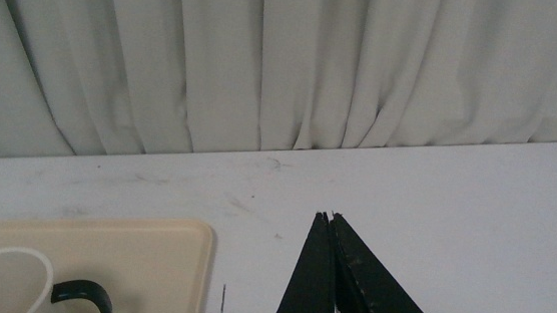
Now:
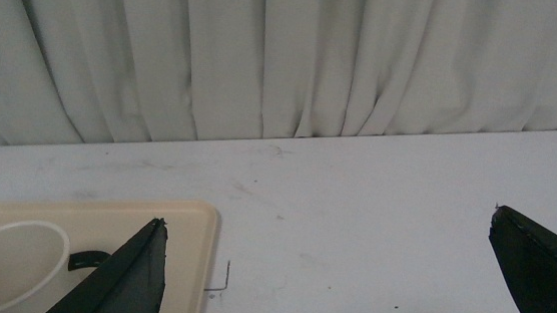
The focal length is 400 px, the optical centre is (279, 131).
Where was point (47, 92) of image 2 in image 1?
[36, 104]
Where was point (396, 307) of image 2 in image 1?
out of view
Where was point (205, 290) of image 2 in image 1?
out of view
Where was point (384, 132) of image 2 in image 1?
[385, 144]
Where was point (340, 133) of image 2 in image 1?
[340, 145]
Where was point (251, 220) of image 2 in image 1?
[249, 239]
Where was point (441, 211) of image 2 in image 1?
[446, 229]
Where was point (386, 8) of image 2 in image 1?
[389, 18]
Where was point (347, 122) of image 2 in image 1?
[347, 134]
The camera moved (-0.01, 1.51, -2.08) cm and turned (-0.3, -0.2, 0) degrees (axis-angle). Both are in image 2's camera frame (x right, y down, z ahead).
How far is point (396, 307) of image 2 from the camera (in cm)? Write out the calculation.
In image 1: out of view, so can't triangulate
Estimated depth ≈ 37.7 cm
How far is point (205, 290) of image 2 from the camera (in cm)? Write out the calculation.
In image 1: out of view, so can't triangulate
Estimated depth ≈ 39.3 cm
